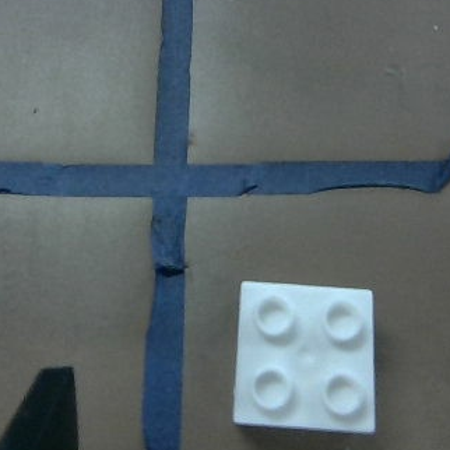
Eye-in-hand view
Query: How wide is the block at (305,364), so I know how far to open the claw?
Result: About 3 cm
